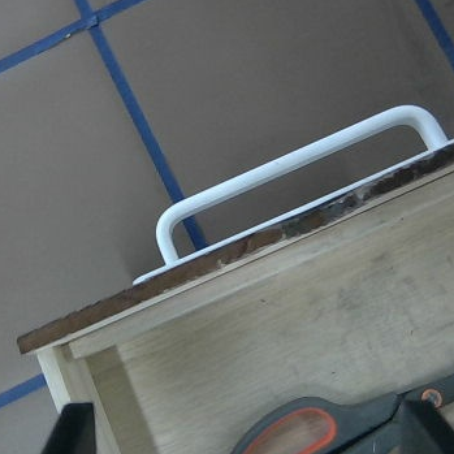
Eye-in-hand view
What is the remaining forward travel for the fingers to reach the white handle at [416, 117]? Roughly 0.177 m.
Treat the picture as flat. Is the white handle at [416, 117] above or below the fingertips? Above.
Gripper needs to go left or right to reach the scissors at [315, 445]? Right.
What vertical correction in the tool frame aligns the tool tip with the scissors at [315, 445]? 0.091 m down.
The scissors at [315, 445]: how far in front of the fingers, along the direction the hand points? Roughly 0.163 m.
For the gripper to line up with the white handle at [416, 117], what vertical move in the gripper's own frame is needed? 0.088 m up.
